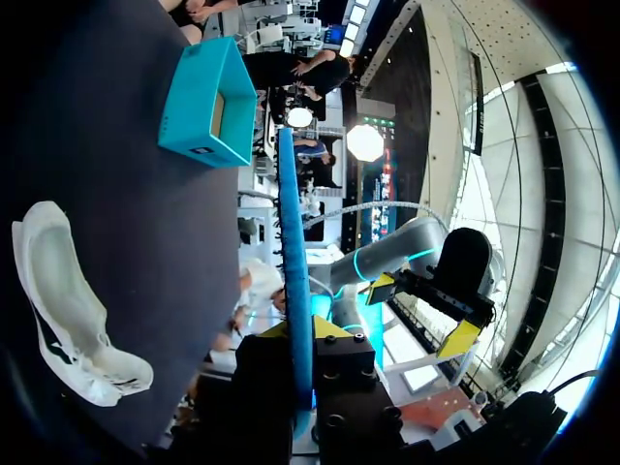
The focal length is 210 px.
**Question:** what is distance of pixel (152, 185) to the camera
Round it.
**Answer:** 0.34 m.

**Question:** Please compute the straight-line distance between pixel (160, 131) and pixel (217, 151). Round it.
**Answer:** 0.17 m.

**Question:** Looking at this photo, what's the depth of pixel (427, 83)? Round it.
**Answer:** 4.07 m.

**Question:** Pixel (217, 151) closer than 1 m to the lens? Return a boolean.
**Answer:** True

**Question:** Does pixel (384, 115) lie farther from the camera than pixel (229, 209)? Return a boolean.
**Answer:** True

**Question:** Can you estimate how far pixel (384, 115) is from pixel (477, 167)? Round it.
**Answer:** 3.74 m.

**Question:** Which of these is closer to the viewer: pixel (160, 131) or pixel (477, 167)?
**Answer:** Pixel (160, 131).

